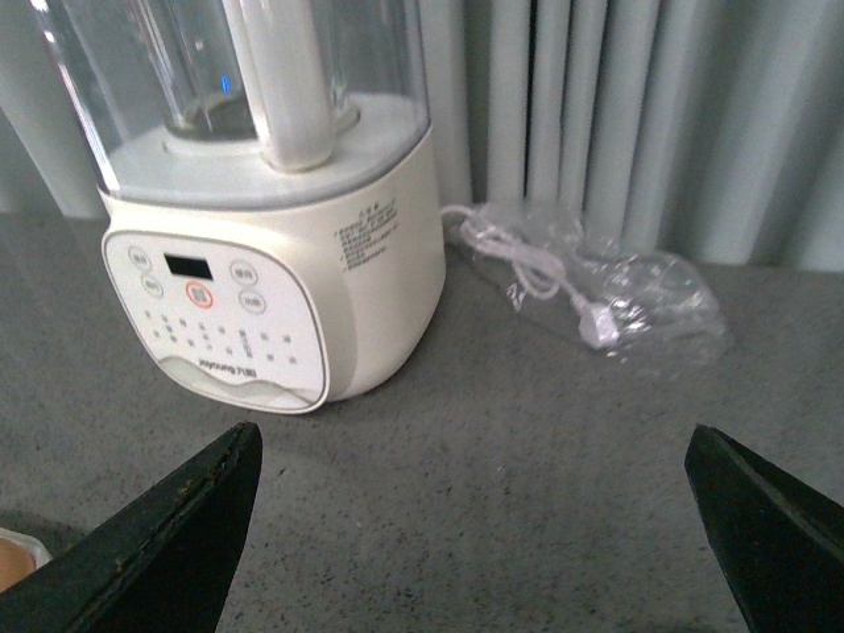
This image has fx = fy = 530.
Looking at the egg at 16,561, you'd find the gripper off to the right in this shot.
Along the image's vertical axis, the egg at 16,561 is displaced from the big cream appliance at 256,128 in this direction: down.
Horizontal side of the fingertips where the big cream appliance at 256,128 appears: left
